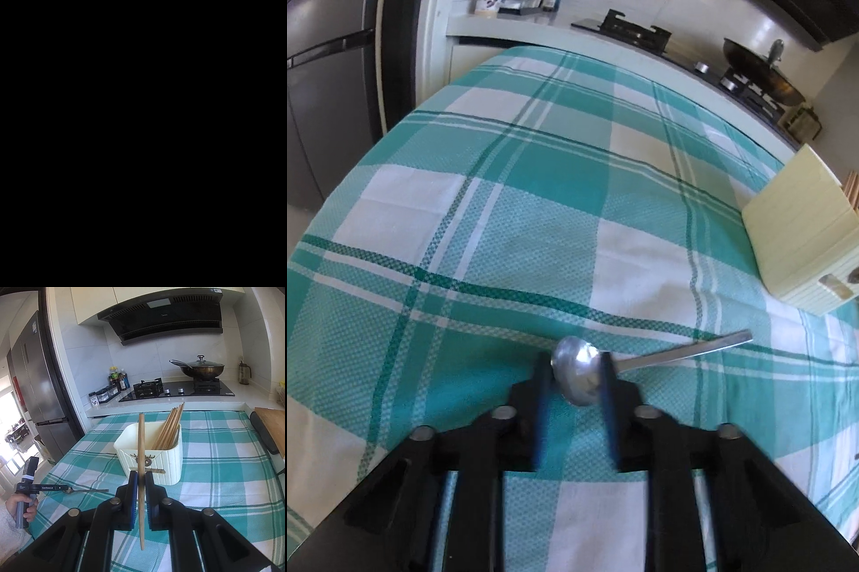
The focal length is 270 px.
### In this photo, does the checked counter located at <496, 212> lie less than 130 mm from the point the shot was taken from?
Nope

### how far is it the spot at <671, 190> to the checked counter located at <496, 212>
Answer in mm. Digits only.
169

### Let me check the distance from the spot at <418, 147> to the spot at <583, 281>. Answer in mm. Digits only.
176

